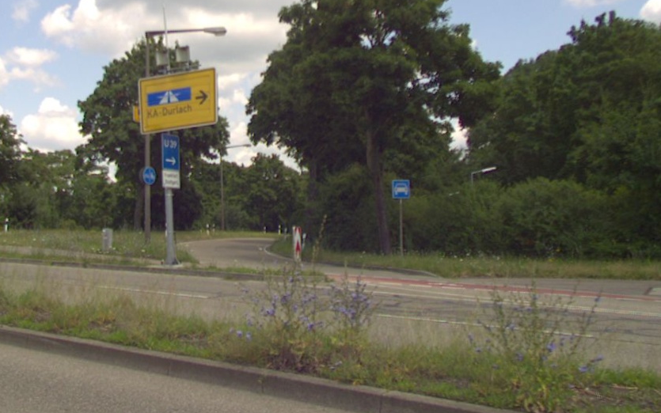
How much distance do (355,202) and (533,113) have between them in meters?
14.1

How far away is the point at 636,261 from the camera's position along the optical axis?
25976mm

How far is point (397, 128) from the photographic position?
106ft

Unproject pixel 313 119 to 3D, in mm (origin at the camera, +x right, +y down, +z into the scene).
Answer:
(-857, -3735, 34812)

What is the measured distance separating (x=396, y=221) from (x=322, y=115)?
5505mm

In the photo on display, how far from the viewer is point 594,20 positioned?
43587 mm

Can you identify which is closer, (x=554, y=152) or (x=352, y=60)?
(x=352, y=60)

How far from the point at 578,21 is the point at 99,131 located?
31.5m

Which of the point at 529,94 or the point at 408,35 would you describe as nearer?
the point at 408,35

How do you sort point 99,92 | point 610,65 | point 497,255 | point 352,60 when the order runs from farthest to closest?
1. point 99,92
2. point 610,65
3. point 497,255
4. point 352,60

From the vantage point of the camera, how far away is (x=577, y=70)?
4507 centimetres

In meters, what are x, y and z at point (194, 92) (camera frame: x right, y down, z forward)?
(-3.41, -2.79, 19.40)

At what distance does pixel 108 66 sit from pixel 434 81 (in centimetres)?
3435

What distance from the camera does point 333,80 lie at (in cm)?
2742

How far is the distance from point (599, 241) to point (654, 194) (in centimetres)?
225

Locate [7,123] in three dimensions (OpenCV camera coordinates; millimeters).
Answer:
(-25279, -6332, 58787)

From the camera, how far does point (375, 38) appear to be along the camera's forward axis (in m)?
31.1

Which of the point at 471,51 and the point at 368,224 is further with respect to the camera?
the point at 368,224

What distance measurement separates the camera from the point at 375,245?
3366cm

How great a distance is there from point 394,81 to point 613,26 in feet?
70.0

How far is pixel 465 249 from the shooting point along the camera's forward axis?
31.5 m

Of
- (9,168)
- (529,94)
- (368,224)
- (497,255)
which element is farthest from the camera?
(9,168)

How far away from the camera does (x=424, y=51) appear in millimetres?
29759
